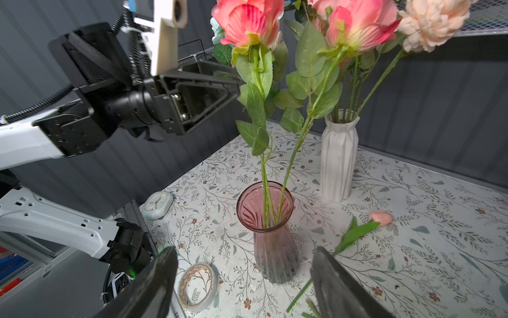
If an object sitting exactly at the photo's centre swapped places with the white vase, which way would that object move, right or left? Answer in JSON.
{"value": "right"}
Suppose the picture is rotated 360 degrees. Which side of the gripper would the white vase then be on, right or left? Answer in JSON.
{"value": "right"}
